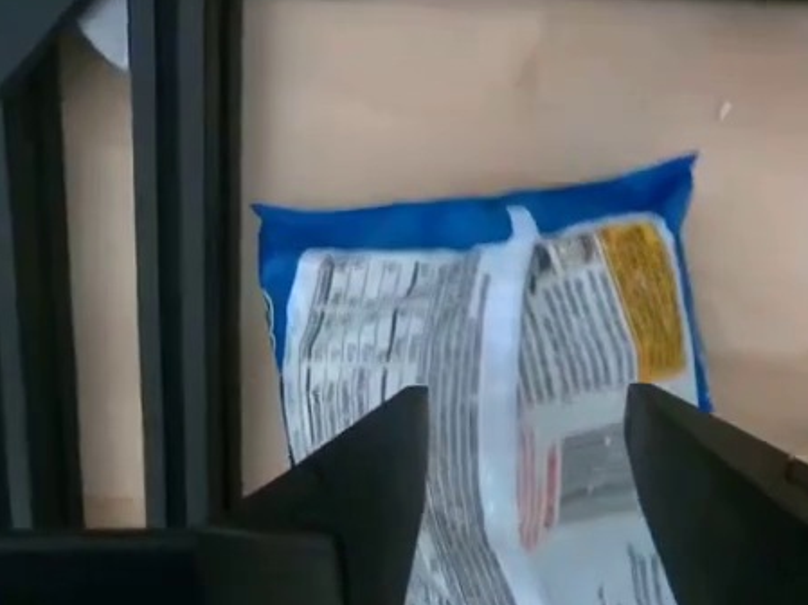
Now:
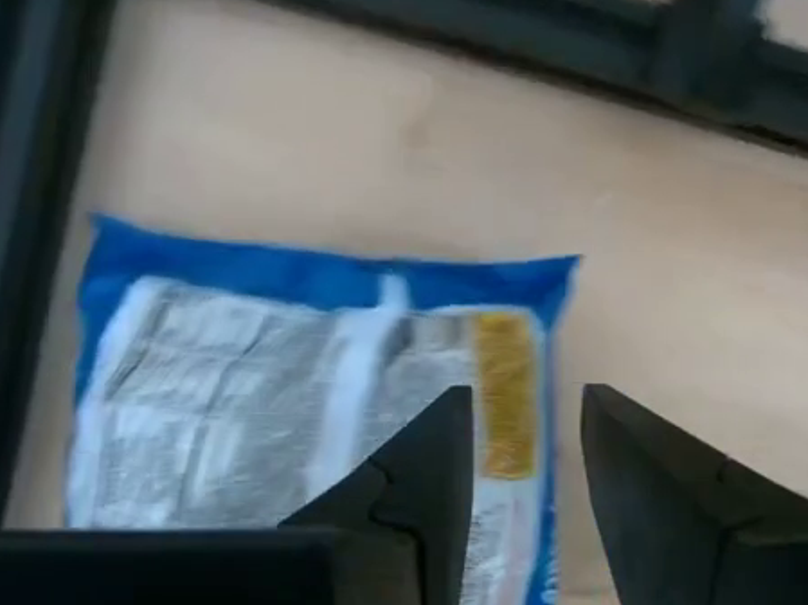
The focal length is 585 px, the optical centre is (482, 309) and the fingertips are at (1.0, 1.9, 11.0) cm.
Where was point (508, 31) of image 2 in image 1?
out of view
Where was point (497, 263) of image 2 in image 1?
[616, 177]
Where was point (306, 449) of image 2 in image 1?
[474, 377]
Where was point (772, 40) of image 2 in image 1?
out of view
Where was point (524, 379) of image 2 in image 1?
[662, 280]
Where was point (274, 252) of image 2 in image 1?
[409, 208]
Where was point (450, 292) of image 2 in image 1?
[575, 212]
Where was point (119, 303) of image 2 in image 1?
[293, 277]
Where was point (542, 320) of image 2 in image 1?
[668, 222]
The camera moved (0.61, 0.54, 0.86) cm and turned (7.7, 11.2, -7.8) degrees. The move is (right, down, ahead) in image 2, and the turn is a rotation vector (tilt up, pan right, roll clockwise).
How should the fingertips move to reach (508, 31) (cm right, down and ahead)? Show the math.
In image 1: out of view, so can't triangulate
Depth: about 14.1 cm
Right of the camera = (x - centre x) * depth / focal length = (508 - 482) * 14.1 / 585 = 0.6 cm
Down from the camera = (y - centre y) * depth / focal length = (31 - 309) * 14.1 / 585 = -6.7 cm
From the fingertips = (right, down, depth) - fingertips = (0.6, -6.7, 14.1) - (1.0, 1.9, 11.0) = (-0.4, -8.6, 3.1) cm
Between the fingers? no
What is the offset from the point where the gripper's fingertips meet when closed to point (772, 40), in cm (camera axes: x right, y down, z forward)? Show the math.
In image 1: out of view, so can't triangulate
Depth: about 14.6 cm
Right of the camera: about 7.4 cm
Down from the camera: about -6.8 cm
From the fingertips = (right, down, depth) - fingertips = (7.4, -6.8, 14.6) - (1.0, 1.9, 11.0) = (6.4, -8.7, 3.6) cm
Between the fingers? no
